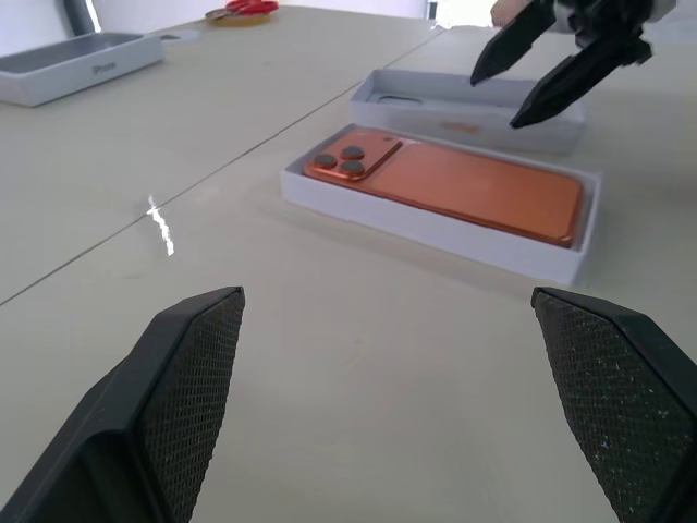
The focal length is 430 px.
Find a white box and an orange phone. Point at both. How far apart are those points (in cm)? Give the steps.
White box: pixel (455, 124), depth ≈ 34.0 cm
Orange phone: pixel (530, 202), depth ≈ 23.7 cm
Gap across the image ≈ 7.8 cm
Depth gap = 34.0 - 23.7 = 10.3 cm
Total distance = √(gap across the image² + depth gap²) = √(7.8² + 10.3²) = 12.9 cm
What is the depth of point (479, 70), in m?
0.31
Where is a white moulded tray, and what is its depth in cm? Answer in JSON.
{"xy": [514, 253], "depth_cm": 21.7}
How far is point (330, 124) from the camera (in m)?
0.37
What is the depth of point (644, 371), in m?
0.07
